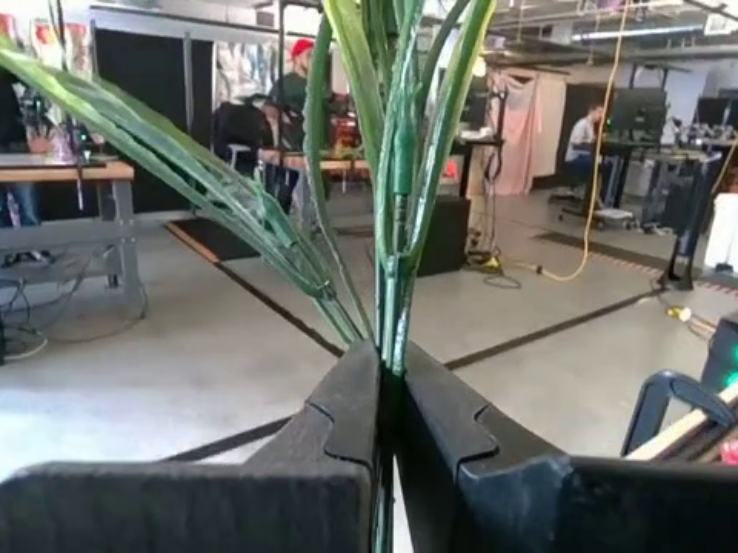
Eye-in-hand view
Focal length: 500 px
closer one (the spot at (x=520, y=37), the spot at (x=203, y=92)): the spot at (x=203, y=92)
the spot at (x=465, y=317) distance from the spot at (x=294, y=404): 1.45 metres
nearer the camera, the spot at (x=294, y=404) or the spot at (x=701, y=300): the spot at (x=294, y=404)
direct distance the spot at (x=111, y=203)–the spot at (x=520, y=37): 4.36 metres
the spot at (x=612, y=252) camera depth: 4.73 metres
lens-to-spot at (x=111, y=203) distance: 2.71 metres
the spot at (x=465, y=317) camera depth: 3.17 metres
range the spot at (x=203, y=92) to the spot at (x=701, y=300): 4.36 metres
